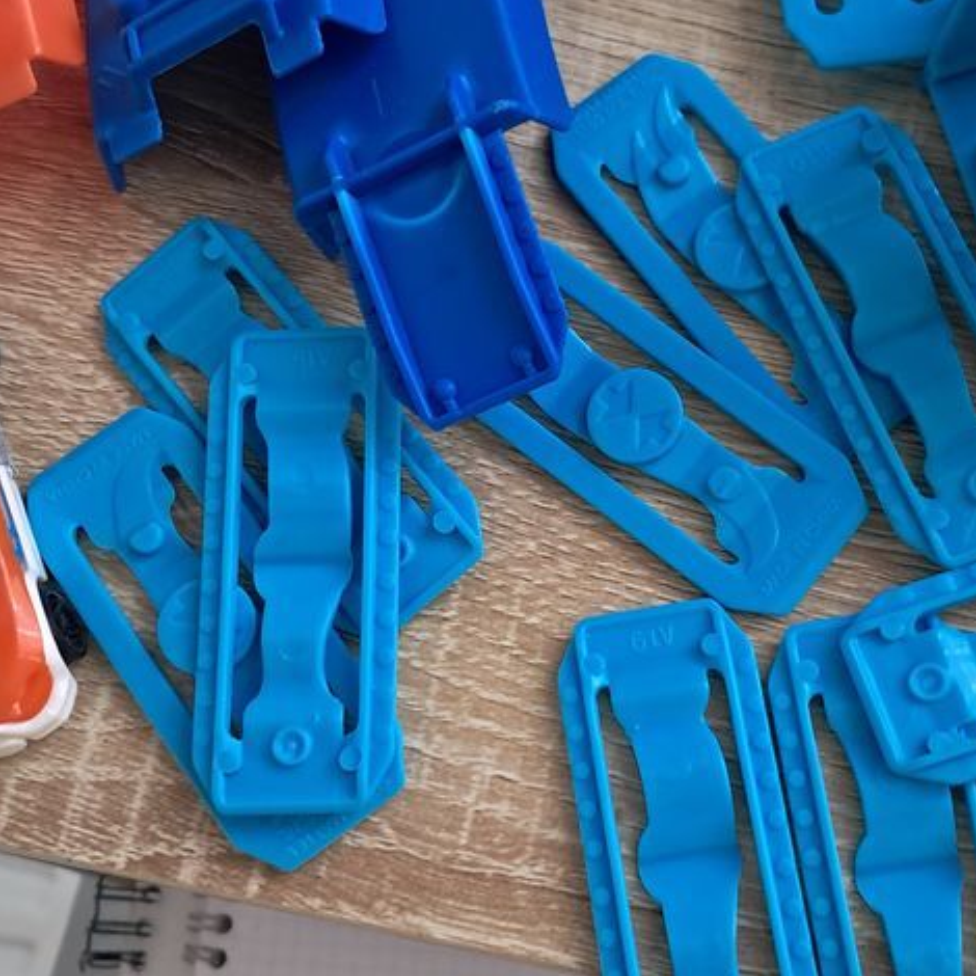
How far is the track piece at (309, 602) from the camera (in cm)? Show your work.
Endpoints: (300, 330), (300, 817)
True span ≈ 6.4 cm
Apparent span = 817 - 330 = 487 px
Focal length ≈ 1620 px
Distance = focal length · true span / apparent span = 1620 · 6.4 / 487 = 21.3 cm
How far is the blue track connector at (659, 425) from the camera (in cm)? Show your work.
Endpoints: (553, 275), (867, 512)
True span ≈ 5.6 cm
Apparent span = √((867 - 553)² + (512 - 275)²) = 393 px
Distance = focal length · true span / apparent span = 1620 · 5.6 / 393 = 23.1 cm
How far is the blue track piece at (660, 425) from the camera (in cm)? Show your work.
Endpoints: (551, 271), (865, 500)
True span ≈ 5.6 cm
Apparent span = √((865 - 551)² + (500 - 271)²) = 389 px
Distance = focal length · true span / apparent span = 1620 · 5.6 / 389 = 23.3 cm
